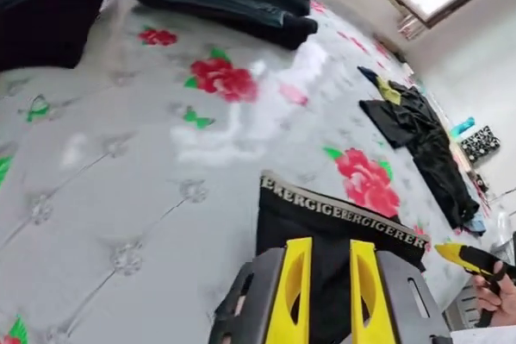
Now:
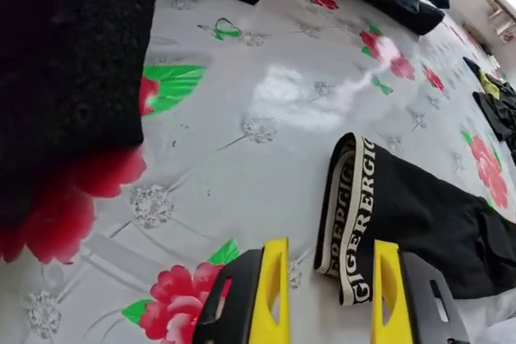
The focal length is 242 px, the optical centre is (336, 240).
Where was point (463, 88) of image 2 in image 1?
[346, 99]
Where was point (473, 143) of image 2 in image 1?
[344, 158]
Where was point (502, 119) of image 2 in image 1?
[402, 124]
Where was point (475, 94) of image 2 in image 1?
[362, 103]
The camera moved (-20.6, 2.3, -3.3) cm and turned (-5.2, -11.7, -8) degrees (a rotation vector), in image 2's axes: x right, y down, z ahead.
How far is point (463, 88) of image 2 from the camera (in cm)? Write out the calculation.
Same point in image 1: (346, 99)
Lens distortion: too large to triangulate
Estimated depth: about 68.2 cm
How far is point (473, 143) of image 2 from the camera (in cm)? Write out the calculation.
Same point in image 1: (344, 158)
Lens distortion: too large to triangulate
Estimated depth: about 55.4 cm
